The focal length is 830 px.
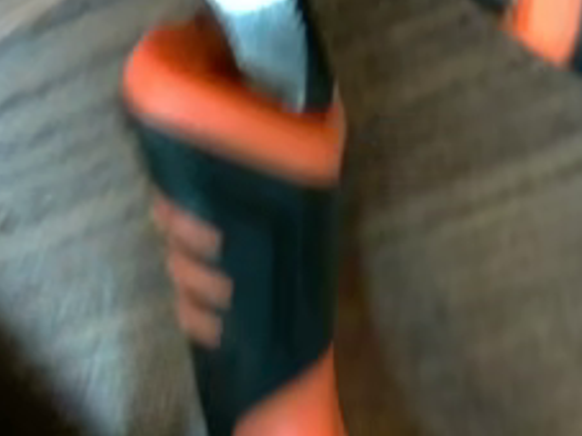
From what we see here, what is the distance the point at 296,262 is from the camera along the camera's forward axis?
0.220ft

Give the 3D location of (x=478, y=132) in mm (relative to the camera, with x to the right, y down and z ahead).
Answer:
(18, -8, 78)

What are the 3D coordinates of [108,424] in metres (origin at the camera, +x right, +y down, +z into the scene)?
(-0.021, 0.024, 0.097)

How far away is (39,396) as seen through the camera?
0.10 meters

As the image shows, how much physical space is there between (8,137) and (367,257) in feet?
0.12

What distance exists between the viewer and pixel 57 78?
79mm

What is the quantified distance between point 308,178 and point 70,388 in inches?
1.82

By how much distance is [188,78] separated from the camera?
0.202ft

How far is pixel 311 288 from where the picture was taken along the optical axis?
0.07 meters

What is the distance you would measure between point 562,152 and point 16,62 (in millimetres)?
51

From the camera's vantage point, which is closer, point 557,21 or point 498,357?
point 557,21

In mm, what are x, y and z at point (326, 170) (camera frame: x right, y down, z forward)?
(3, -4, 65)

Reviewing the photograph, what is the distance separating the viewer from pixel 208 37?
0.211 ft

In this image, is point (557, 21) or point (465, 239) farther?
point (465, 239)

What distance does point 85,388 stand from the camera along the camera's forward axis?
9.5 cm

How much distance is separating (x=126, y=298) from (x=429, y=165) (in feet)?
0.11

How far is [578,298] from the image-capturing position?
0.281 ft

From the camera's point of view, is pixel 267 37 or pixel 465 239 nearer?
pixel 267 37

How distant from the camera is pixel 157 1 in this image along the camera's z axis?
0.245 ft
